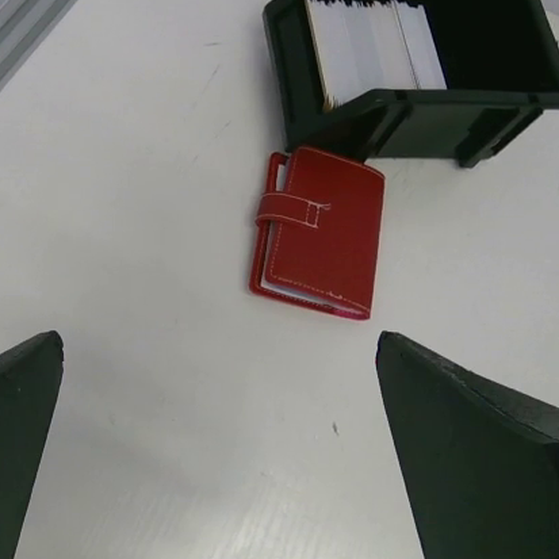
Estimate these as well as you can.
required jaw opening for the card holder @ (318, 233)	0.078 metres
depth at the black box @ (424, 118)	0.326 metres
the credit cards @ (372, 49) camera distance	0.343 metres
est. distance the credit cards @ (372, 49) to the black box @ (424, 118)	0.059 metres
